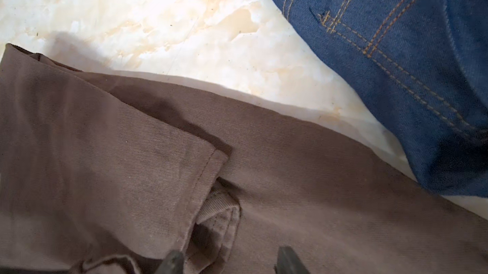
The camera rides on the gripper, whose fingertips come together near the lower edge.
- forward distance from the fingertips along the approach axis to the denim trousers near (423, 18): 0.084 m
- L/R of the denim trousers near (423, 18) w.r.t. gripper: right
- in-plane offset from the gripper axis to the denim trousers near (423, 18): right 0.112 m / up 0.088 m
